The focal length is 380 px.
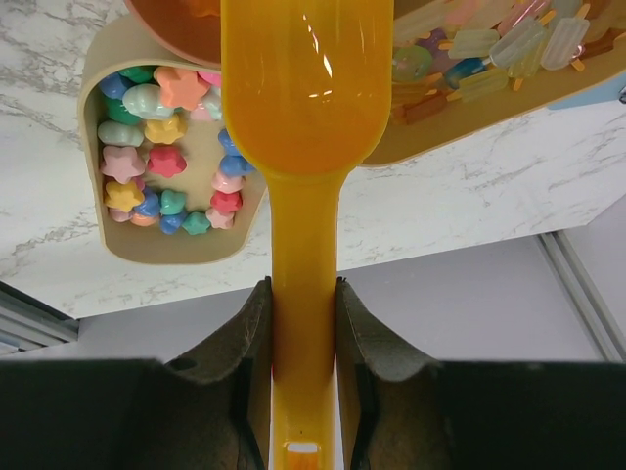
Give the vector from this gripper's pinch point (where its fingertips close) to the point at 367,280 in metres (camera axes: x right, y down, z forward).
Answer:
(0.085, 0.045, 0.420)

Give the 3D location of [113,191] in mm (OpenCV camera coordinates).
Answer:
(-118, -27, 227)

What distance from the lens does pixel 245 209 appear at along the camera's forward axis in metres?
0.288

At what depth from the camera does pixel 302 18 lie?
0.089m

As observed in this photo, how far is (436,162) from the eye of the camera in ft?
1.087

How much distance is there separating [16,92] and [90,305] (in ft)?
1.030

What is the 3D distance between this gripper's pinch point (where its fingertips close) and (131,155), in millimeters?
132

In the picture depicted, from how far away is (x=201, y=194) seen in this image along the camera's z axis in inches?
11.33

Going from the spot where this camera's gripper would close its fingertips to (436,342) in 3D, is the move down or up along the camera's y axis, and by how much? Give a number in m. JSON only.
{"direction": "down", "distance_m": 0.126}

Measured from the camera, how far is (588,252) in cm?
54.2

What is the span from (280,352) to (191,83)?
0.417ft

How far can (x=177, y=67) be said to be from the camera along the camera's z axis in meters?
0.154

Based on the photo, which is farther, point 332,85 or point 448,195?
point 448,195

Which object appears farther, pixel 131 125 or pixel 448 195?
pixel 448 195

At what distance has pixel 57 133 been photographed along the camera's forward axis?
0.228 m

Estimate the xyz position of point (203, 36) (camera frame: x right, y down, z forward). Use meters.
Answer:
(-0.045, -0.083, 0.158)

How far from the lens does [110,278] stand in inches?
15.81

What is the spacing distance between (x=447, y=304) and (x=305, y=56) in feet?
1.712

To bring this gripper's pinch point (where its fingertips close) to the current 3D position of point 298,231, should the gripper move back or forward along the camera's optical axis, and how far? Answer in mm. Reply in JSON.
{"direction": "back", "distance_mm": 38}

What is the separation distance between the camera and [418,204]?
0.390 metres

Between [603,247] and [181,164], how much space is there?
0.556 metres

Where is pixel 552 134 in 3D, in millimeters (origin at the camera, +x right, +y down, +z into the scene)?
(209, -88, 328)

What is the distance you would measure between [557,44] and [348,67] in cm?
18.2

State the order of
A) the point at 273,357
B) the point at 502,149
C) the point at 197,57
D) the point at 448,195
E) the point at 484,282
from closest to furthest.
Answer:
the point at 273,357 → the point at 197,57 → the point at 502,149 → the point at 448,195 → the point at 484,282

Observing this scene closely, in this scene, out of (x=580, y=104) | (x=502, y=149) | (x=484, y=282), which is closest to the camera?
(x=580, y=104)

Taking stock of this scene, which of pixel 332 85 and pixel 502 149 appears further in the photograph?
pixel 502 149
